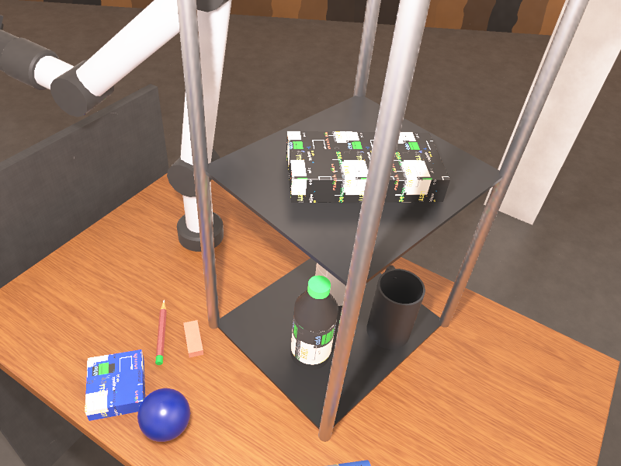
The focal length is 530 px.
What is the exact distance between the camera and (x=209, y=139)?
2.642ft

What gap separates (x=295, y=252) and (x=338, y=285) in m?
0.16

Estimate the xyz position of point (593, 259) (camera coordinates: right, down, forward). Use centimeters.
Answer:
(109.6, 10.4, 204.2)

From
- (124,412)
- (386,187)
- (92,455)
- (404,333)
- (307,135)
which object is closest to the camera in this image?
(386,187)

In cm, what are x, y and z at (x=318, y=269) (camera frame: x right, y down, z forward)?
(1.3, 5.9, 84.3)

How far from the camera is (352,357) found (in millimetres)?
808

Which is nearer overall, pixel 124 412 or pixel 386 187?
pixel 386 187

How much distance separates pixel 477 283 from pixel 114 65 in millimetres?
1521

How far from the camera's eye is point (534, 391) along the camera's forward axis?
796 millimetres

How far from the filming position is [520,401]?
78.1 centimetres

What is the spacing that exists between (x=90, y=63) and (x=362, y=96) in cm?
39.5

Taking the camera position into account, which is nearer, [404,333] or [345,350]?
[345,350]

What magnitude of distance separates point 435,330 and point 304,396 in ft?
0.81

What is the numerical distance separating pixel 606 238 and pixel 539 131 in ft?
1.90

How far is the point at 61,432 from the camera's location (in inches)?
52.02

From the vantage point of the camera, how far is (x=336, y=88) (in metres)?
2.86

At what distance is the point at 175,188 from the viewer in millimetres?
863

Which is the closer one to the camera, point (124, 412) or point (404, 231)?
point (404, 231)

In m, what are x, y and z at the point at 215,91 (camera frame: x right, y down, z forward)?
(-0.134, -0.200, 0.743)

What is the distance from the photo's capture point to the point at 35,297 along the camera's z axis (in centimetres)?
85.0

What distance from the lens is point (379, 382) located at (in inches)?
30.82

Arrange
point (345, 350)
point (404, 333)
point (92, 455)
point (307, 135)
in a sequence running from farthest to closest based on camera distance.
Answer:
point (92, 455) > point (404, 333) > point (307, 135) > point (345, 350)

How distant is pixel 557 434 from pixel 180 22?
723mm
